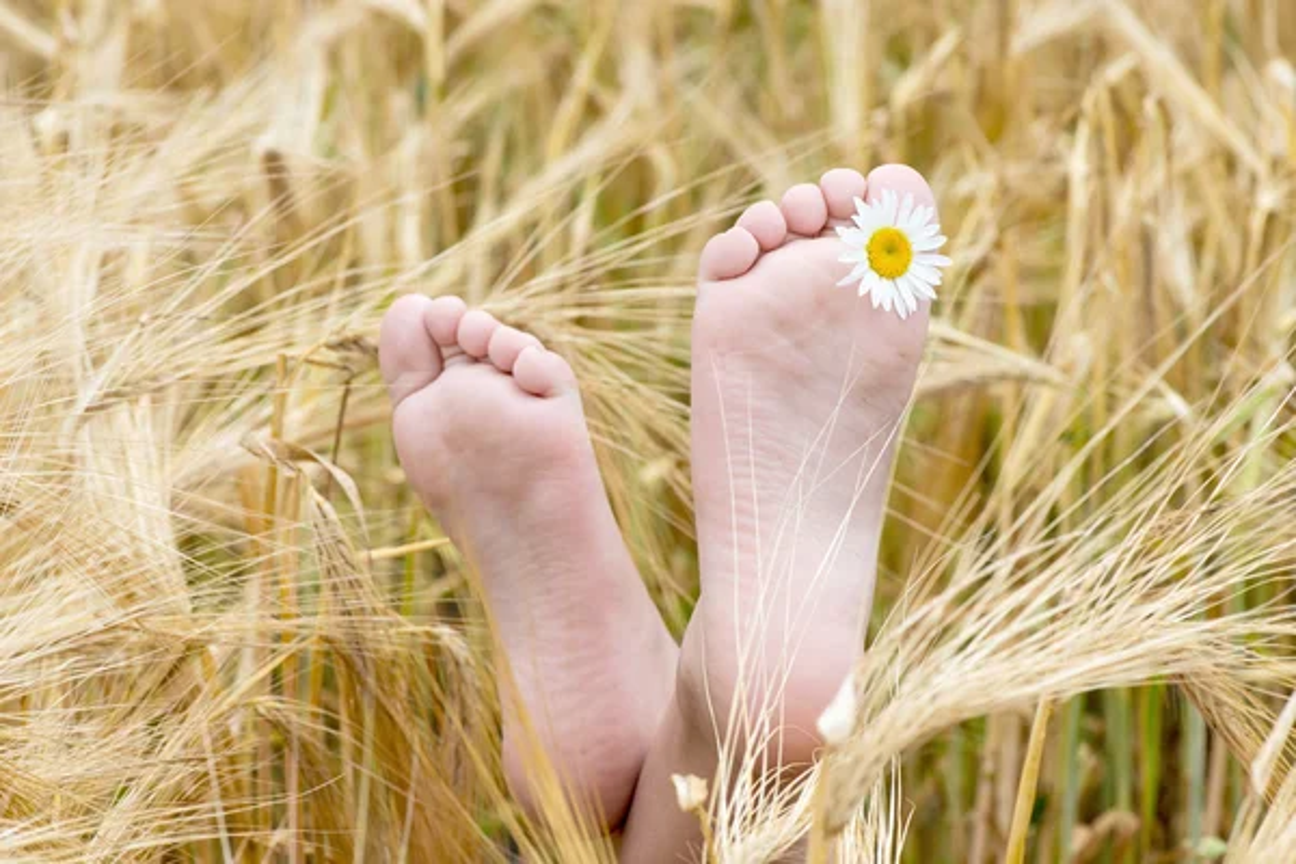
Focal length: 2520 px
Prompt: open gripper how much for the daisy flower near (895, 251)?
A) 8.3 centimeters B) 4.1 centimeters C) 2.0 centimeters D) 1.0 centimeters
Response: B

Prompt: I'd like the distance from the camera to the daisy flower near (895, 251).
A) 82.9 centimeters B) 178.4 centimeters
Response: A

